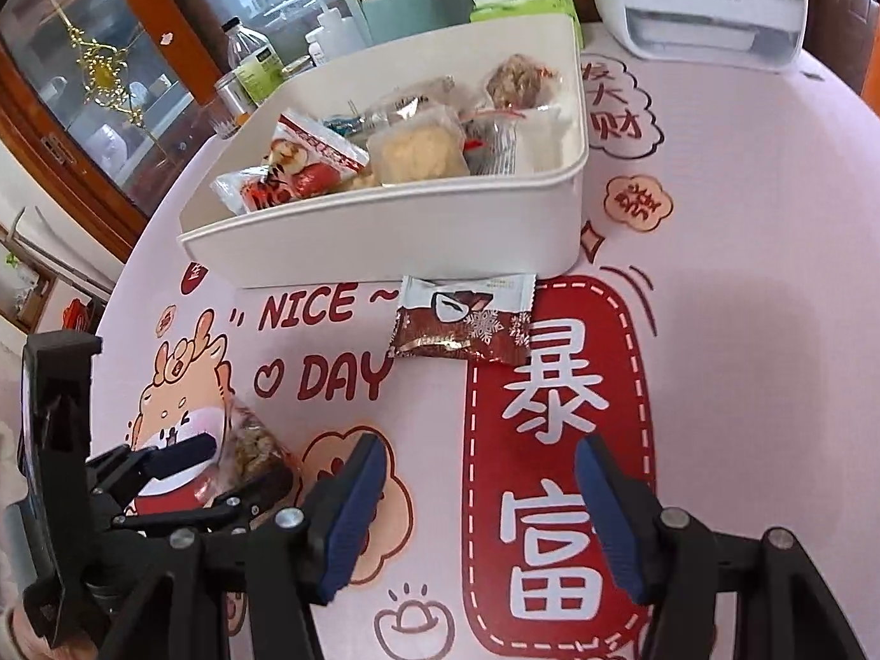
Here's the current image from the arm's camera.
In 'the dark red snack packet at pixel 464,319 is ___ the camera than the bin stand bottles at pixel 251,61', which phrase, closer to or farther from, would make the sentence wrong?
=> Farther from.
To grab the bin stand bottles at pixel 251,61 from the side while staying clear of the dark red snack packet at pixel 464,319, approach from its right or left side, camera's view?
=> Left.
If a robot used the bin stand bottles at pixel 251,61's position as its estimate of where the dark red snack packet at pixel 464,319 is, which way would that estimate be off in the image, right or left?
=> Left.
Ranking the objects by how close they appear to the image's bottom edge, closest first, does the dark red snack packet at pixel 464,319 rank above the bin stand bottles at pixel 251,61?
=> Yes.
